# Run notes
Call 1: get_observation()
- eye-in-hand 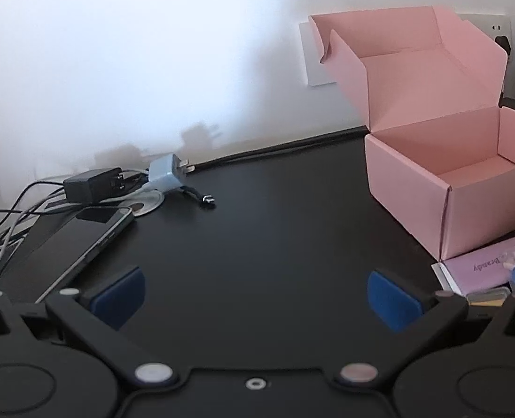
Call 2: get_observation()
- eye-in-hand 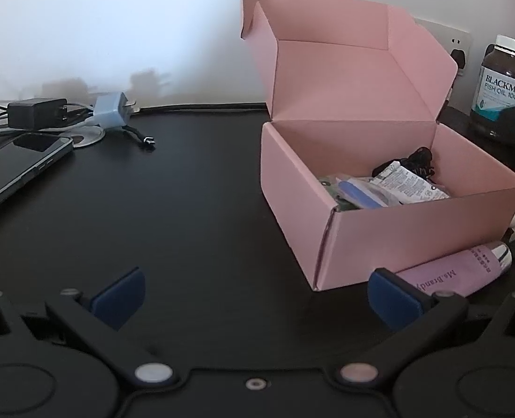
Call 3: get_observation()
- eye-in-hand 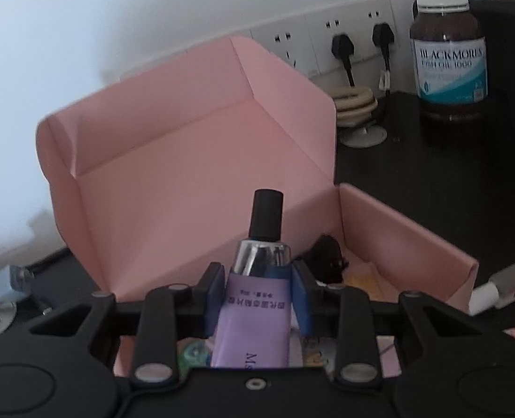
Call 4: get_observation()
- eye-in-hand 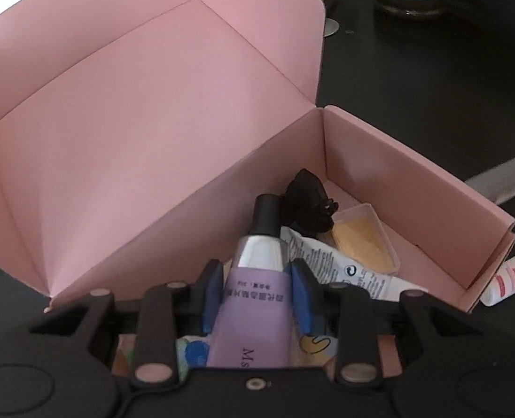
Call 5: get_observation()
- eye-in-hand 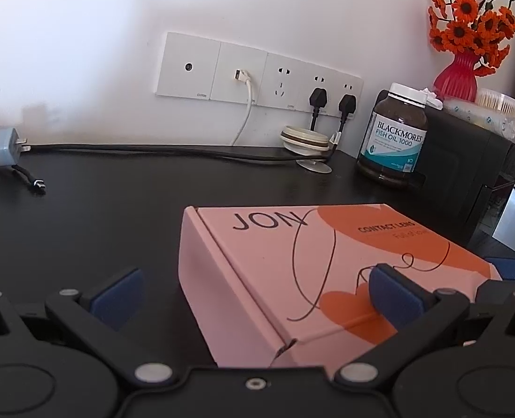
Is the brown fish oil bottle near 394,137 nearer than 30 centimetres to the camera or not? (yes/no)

No

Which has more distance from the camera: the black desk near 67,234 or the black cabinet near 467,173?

The black cabinet

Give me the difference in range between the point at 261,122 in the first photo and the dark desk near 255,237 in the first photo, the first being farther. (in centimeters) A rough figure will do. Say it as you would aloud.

Nineteen centimetres

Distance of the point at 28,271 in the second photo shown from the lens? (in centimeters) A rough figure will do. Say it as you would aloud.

Eighteen centimetres

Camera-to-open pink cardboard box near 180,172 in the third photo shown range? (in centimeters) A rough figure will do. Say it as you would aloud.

Twenty-four centimetres

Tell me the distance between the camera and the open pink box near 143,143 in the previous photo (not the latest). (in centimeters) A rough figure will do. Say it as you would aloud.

Seventeen centimetres

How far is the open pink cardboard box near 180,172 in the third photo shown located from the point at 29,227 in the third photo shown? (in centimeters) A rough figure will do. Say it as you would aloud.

Twenty-eight centimetres

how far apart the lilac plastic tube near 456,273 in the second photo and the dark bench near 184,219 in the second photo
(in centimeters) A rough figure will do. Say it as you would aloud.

Nineteen centimetres

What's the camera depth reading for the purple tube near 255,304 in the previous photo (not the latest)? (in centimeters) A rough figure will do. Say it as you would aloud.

Thirteen centimetres

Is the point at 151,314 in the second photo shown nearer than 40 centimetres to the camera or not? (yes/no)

Yes

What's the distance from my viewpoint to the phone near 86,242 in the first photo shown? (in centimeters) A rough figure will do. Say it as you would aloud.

Thirty centimetres

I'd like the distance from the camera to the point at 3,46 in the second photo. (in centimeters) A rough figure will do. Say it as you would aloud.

Thirty-four centimetres

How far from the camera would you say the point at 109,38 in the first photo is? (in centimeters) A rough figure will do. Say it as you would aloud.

Thirty-nine centimetres

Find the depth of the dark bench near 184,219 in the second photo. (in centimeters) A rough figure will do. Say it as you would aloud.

Twenty-five centimetres

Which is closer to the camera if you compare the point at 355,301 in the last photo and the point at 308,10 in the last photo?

The point at 355,301 in the last photo

